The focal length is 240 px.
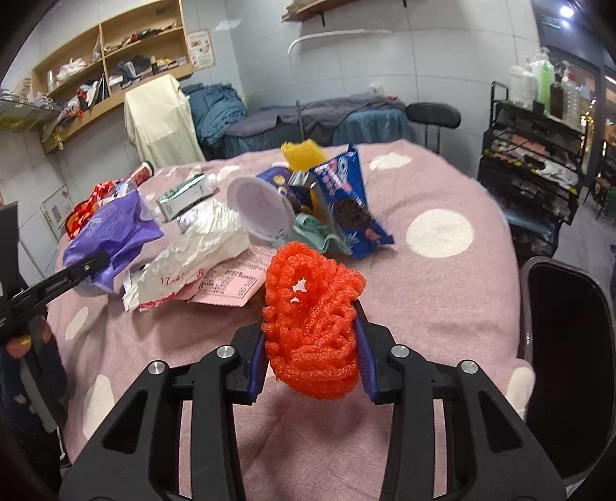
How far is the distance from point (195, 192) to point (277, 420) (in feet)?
1.43

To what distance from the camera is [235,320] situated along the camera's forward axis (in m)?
0.19

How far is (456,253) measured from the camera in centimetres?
18.1

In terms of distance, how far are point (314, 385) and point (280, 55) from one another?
96.03 inches

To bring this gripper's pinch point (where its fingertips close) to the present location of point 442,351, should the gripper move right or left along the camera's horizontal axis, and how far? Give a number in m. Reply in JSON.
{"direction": "right", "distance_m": 0.075}

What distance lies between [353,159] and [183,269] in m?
0.18

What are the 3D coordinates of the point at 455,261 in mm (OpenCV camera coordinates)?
(121, 10, 175)

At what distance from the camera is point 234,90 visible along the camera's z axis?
2135mm

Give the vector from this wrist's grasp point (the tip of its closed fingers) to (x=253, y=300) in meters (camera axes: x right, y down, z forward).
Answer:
(-0.053, 0.009, 0.072)

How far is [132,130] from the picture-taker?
110.9 cm

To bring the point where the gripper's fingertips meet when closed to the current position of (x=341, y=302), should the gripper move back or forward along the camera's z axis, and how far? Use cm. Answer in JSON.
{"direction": "back", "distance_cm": 2.3}

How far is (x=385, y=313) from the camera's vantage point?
0.526 feet

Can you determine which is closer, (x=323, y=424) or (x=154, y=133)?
(x=323, y=424)

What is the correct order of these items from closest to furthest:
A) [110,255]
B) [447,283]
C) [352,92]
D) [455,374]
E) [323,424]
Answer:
[455,374] → [323,424] → [447,283] → [110,255] → [352,92]

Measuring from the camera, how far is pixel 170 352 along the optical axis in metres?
0.15

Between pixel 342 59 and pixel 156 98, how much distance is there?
1.32 m

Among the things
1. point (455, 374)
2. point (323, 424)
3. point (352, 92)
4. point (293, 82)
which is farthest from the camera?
point (293, 82)

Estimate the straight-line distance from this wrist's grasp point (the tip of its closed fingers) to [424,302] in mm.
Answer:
84

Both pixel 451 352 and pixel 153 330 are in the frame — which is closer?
pixel 451 352

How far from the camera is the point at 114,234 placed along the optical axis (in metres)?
0.21

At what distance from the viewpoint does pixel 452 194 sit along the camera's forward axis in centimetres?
24.2

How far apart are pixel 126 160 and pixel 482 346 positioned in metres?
2.37

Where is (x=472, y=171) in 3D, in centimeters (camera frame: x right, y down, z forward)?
(88.4, -42.8, 103.8)

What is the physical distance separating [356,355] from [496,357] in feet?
0.34

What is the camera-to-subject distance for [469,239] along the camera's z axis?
0.619 feet

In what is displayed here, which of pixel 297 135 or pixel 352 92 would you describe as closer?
pixel 297 135

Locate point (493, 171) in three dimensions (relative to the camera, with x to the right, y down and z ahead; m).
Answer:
(0.506, -0.217, 0.493)
